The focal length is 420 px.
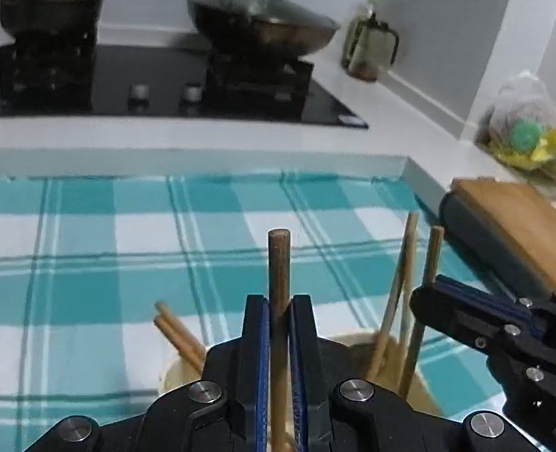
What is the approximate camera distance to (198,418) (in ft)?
0.235

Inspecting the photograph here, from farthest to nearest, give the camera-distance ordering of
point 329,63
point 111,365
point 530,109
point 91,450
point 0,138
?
point 329,63, point 530,109, point 0,138, point 111,365, point 91,450

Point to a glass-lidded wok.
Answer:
(261, 19)

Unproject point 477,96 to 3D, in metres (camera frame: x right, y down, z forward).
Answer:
(0.434, -0.275, 0.812)

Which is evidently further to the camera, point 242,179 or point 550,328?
point 242,179

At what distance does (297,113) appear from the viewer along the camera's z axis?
2.442 ft

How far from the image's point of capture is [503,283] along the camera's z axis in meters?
0.525

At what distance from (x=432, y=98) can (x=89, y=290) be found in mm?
866

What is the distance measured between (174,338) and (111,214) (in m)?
0.319

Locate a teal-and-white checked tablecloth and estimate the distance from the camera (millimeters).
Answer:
(5, 295), 354 millimeters

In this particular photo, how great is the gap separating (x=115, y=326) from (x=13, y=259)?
5.77 inches

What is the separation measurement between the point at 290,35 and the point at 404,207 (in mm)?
364

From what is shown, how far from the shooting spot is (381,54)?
3.453 ft

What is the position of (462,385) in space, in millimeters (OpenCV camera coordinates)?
(195, 172, 396)

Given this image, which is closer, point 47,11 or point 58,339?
point 58,339

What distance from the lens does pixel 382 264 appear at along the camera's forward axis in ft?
1.767

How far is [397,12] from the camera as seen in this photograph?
101.6 centimetres

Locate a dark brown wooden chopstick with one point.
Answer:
(278,268)

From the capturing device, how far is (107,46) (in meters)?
0.862

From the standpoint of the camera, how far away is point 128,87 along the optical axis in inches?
26.76
